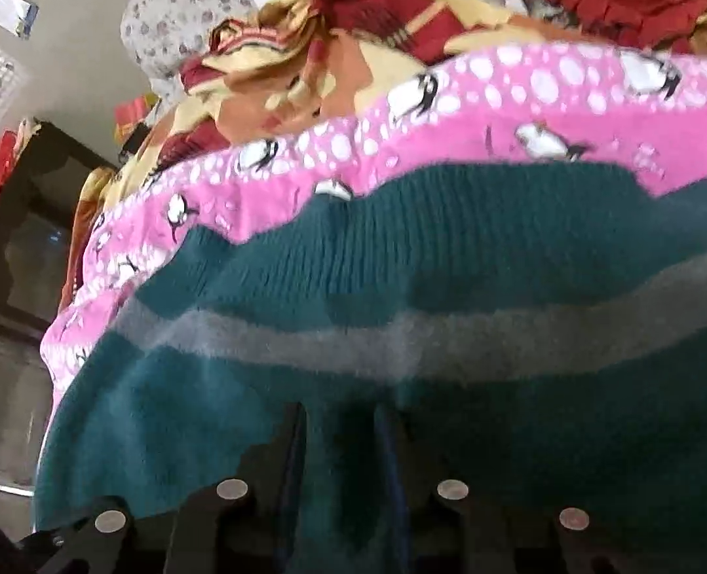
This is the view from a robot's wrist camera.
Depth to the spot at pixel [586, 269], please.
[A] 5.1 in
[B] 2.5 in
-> [A]
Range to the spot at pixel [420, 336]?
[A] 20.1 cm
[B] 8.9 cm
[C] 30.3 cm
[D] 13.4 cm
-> [D]
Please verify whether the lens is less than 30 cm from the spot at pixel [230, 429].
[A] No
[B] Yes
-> [B]
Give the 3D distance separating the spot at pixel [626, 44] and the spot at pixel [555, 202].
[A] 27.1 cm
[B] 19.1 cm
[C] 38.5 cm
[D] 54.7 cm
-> [C]
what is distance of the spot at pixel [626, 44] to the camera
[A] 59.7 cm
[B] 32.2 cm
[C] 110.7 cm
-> [B]
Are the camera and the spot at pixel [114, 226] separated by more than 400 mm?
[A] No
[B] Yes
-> [B]
